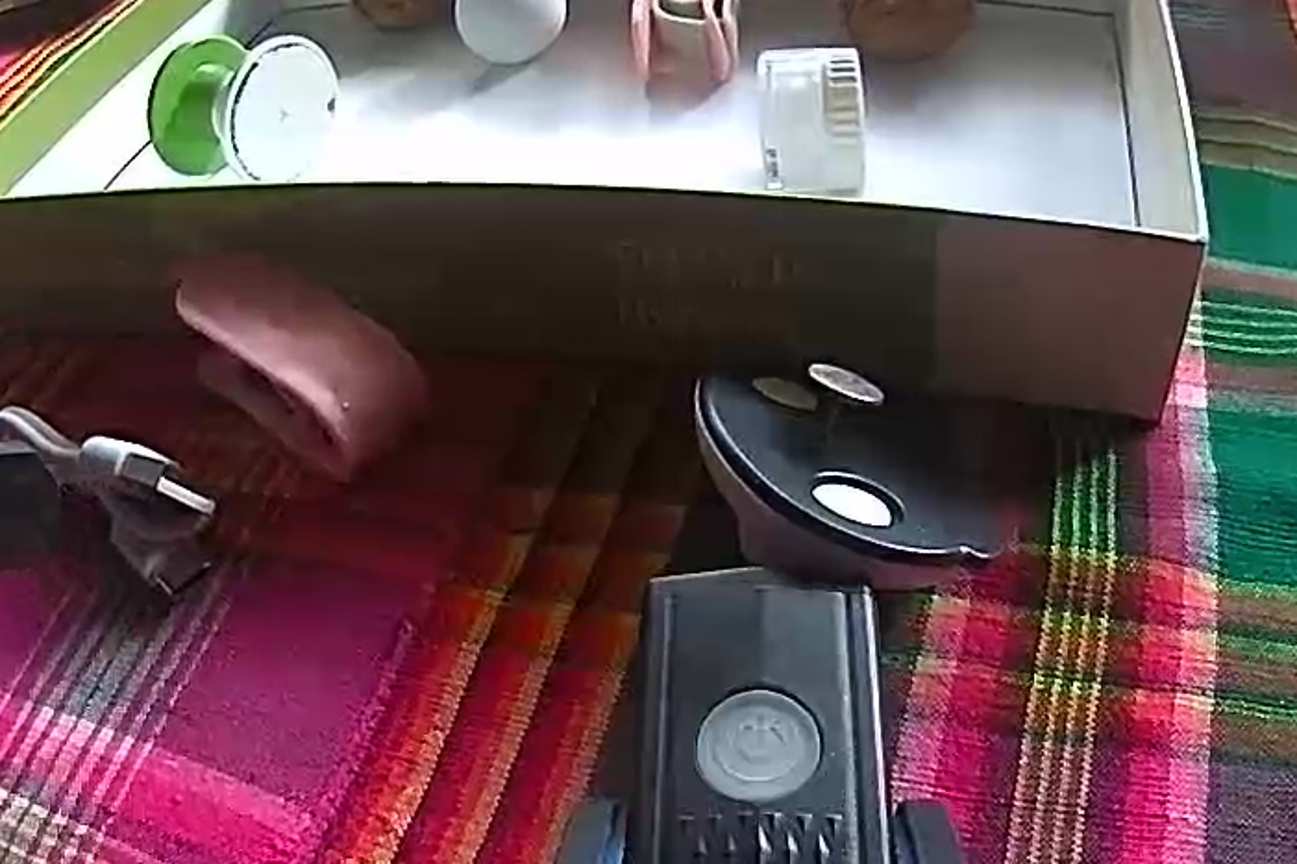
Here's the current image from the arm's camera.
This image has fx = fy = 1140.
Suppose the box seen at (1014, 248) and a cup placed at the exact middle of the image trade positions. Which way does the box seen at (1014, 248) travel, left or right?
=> Left.
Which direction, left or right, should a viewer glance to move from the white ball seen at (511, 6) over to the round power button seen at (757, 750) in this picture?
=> Right.
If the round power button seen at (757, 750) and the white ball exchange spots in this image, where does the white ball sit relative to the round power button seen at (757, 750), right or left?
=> Right.
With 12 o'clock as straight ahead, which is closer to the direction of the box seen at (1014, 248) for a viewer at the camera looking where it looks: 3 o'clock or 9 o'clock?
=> 3 o'clock.
